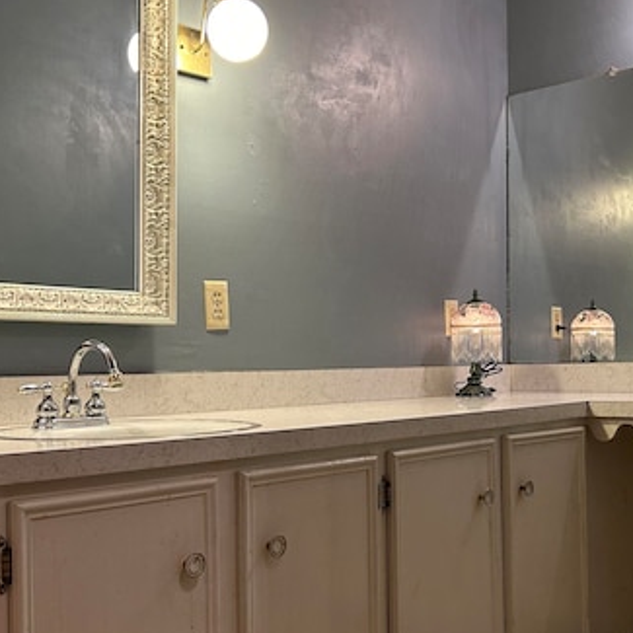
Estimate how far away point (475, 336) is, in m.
2.861
